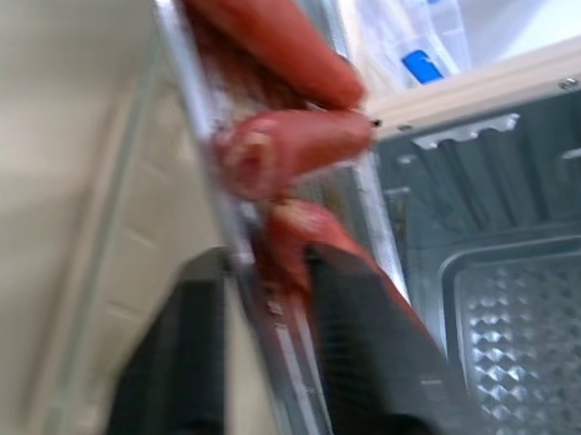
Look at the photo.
Query: camera to the spot at pixel (39, 374) distance pls
Result: 144 mm
Query: Checking: how far is the spot at pixel (210, 186) from the spot at pixel (39, 374)?
Result: 97 mm
Query: How far is the spot at pixel (288, 164) from the spot at pixel (414, 139)?
Result: 217 mm
Query: What distance is the spot at pixel (350, 93) from the camera at?
Result: 140 mm
Query: What's the depth of the spot at pixel (576, 175) in this frame?
Result: 297 mm
